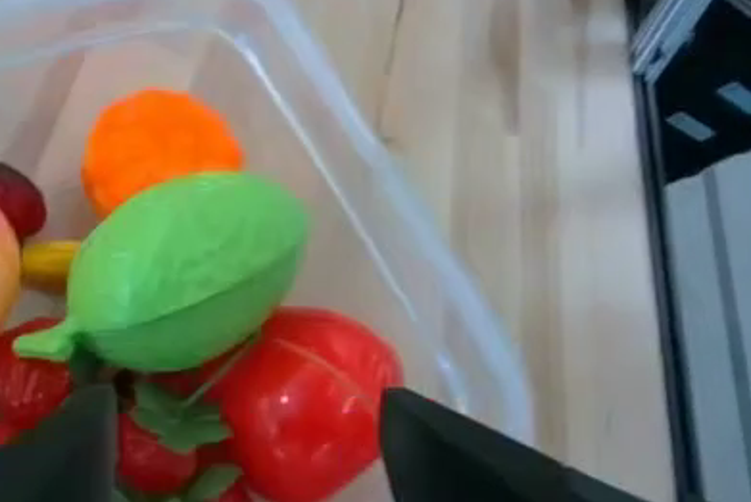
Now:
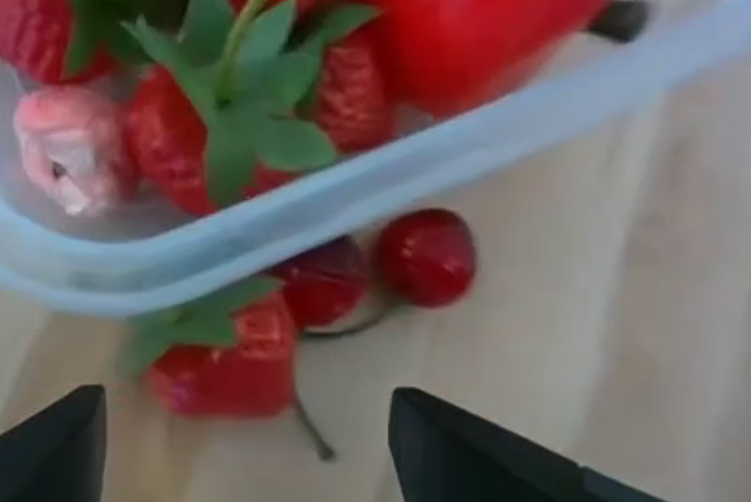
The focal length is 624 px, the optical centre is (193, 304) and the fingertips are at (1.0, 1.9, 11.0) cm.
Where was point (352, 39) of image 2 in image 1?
[222, 495]
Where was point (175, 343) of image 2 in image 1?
out of view
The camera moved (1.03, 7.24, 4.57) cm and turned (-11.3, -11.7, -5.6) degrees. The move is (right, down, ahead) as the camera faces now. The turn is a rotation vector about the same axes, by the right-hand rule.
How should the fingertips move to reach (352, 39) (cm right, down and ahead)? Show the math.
Same point in image 1: (222, 495)
Lens distortion: small
Corrected for the turn = (222, 495) rotated by (11.3, 11.7, 5.6) degrees = (336, 378)
Disparity in y = 378 - 39 = 339 px
Pixels from centre = 378 - 304 = 74 px
Depth = (focal length · move down - pixels from centre · move ahead) / disparity = (624 · 7.24 - 74 · 4.57) / 339 = (4517.76 - 338.18) / 339 = 4179.58 / 339 = 12.3 cm
Right of the camera = (x - centre x) · depth / focal length = (352 - 193) · 12.3 / 624 = 3.1 cm
Down from the camera = (y - centre y) · depth / focal length = (39 - 304) · 12.3 / 624 = -5.2 cm
From the fingertips = (right, down, depth) - fingertips = (3.1, -5.2, 12.3) - (1.0, 1.9, 11.0) = (2.1, -7.1, 1.3) cm
Would the fingertips close on that exact spot? no
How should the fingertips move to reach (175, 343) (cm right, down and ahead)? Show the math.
Same point in image 1: out of view, so can't triangulate
Depth by eye ≈ 12.0 cm
Right of the camera = (x - centre x) · depth / focal length = (175 - 193) · 12.0 / 624 = -0.3 cm
Down from the camera = (y - centre y) · depth / focal length = (343 - 304) · 12.0 / 624 = 0.8 cm
From the fingertips = (right, down, depth) - fingertips = (-0.3, 0.8, 12.0) - (1.0, 1.9, 11.0) = (-1.3, -1.1, 1.0) cm
Would the fingertips close on that exact spot? maybe
